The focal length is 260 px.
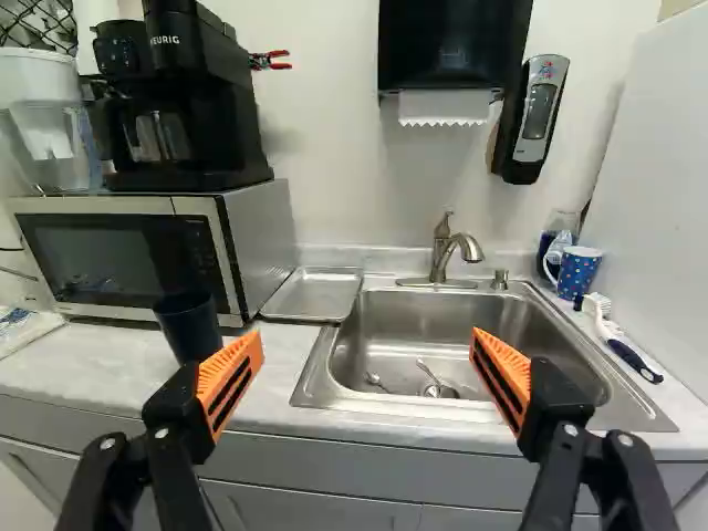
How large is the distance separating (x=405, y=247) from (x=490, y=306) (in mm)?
335

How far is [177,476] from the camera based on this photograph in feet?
0.293

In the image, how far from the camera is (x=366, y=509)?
50.2 cm

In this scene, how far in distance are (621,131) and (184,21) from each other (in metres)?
0.977

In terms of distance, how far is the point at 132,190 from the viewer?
1.754 ft

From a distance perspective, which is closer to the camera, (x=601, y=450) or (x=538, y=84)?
(x=601, y=450)

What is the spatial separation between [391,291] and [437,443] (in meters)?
0.476

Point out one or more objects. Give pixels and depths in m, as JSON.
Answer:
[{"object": "metal tray", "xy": [314, 294], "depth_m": 0.800}, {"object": "sink", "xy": [426, 345], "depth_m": 0.861}, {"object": "blue dotted mug", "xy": [578, 272], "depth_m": 0.711}, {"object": "microwave", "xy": [122, 257], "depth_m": 0.555}, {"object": "dark tumbler", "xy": [190, 325], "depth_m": 0.424}, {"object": "tabletop", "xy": [100, 364], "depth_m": 0.535}]

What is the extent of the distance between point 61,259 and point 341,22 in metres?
0.891

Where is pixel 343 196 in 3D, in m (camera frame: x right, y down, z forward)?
(-0.069, -0.267, 0.881)

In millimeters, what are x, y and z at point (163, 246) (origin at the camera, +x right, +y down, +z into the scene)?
(-406, -62, 531)

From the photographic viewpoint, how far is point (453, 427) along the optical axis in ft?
1.348

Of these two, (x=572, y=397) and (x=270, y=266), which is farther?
(x=270, y=266)

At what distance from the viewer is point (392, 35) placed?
523mm

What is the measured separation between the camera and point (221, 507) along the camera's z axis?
0.561 metres

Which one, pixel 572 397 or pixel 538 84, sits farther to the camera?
pixel 538 84

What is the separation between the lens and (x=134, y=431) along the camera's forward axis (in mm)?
468

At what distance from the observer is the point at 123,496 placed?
98mm
